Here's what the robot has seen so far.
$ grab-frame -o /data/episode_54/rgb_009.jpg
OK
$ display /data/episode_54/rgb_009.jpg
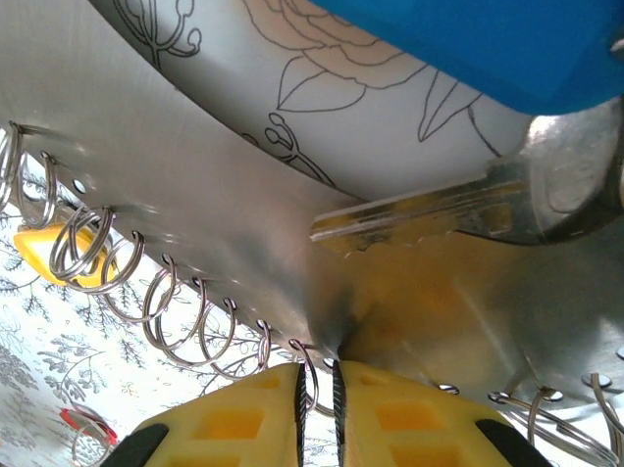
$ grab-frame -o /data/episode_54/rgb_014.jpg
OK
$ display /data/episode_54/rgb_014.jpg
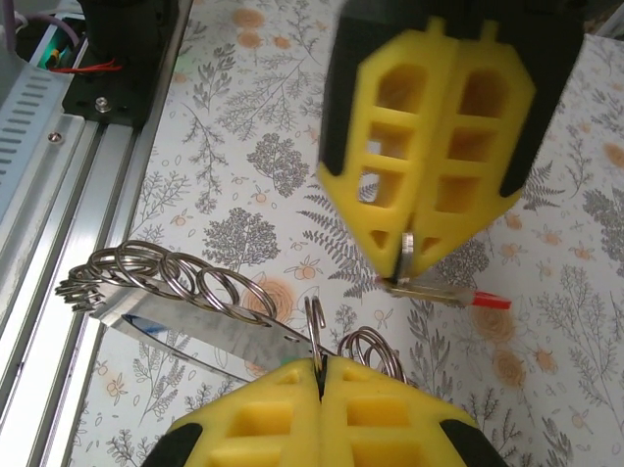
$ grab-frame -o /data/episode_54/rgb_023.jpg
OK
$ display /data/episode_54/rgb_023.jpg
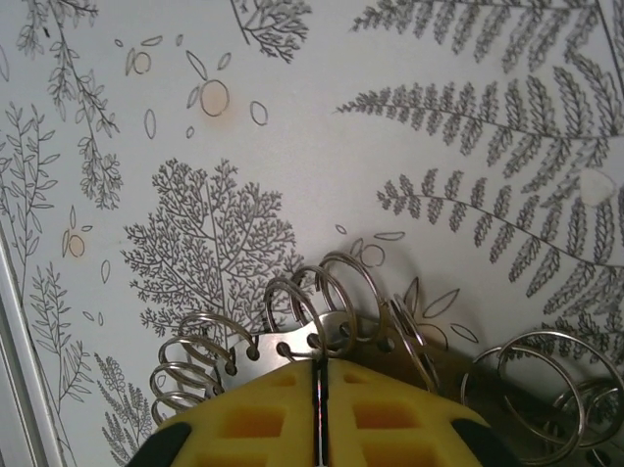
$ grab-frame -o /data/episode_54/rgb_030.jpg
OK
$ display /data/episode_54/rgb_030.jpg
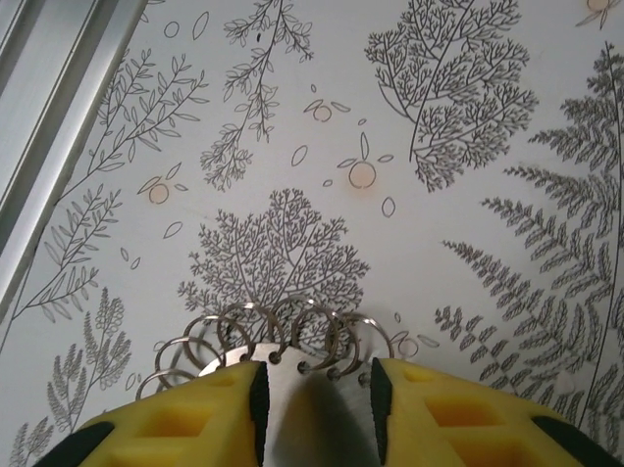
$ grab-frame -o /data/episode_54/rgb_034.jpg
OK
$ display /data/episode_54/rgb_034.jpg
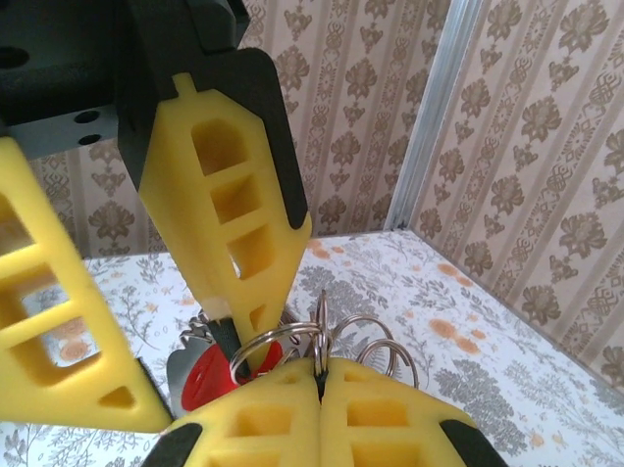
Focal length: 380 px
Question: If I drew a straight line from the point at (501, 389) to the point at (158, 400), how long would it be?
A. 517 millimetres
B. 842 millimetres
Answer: A

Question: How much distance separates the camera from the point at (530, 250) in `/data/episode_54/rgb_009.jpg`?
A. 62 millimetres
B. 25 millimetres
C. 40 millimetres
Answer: A

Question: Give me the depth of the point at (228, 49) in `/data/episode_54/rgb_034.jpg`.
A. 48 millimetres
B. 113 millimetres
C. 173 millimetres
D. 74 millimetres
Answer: D

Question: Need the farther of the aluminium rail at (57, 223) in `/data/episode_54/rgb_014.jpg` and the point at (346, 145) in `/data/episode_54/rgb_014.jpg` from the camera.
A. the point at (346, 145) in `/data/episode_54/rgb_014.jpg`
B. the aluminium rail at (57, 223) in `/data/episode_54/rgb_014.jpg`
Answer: B

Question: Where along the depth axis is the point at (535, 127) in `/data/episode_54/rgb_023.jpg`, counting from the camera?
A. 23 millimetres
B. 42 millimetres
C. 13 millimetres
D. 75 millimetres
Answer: D

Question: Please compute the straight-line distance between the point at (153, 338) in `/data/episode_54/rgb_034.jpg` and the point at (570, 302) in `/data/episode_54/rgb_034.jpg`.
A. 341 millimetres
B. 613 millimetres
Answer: B

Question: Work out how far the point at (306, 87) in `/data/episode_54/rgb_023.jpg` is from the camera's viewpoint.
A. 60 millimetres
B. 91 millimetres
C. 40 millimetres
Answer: B

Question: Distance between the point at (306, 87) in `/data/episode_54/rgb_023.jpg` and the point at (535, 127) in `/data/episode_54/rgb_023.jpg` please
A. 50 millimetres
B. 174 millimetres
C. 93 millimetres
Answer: A

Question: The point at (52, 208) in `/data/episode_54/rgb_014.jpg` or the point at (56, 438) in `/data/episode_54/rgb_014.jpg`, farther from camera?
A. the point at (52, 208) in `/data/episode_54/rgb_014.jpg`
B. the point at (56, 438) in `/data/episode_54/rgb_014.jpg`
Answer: A

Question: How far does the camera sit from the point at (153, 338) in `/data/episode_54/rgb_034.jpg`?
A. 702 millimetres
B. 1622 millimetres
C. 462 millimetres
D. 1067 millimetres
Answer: C

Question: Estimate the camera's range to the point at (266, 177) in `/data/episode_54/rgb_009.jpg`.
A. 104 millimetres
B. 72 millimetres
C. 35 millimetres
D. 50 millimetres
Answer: B

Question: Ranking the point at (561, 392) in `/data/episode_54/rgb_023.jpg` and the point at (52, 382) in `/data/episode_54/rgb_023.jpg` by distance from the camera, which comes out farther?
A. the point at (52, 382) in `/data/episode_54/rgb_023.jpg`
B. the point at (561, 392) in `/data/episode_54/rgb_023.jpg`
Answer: A

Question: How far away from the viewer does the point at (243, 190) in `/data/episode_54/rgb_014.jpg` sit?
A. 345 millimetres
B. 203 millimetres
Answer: A

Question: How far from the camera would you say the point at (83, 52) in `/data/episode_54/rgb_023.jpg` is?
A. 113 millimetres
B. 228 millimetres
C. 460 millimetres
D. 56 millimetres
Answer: A

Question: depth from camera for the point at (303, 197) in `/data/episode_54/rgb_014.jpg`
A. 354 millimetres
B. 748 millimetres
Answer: A

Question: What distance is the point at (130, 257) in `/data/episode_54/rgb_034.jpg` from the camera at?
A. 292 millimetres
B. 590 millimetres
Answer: B

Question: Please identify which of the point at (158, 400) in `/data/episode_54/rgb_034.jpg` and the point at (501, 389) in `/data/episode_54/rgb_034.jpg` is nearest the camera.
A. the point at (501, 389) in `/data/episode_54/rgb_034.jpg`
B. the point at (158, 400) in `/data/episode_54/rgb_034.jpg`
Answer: B

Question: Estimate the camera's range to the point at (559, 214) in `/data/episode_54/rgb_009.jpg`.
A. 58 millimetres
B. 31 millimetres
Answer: A

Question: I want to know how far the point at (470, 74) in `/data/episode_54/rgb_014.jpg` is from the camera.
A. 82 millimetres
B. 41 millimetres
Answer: A

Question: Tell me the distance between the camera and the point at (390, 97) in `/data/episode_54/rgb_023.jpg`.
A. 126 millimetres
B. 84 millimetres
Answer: B

